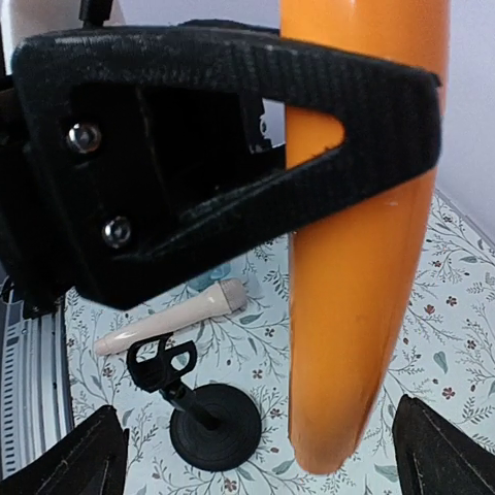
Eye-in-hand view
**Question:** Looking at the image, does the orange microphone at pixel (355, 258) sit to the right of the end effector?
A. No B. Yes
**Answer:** B

